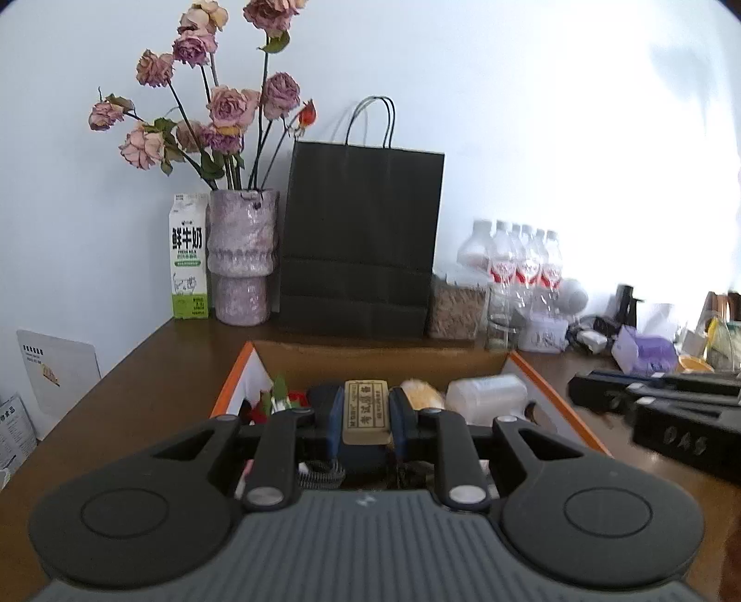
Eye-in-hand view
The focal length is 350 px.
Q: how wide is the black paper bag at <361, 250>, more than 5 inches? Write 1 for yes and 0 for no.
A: 1
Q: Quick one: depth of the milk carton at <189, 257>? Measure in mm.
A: 575 millimeters
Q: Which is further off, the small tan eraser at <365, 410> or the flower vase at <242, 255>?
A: the flower vase
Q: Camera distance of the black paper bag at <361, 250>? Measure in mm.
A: 573 millimeters
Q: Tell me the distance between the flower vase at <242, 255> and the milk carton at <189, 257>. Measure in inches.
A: 5 inches
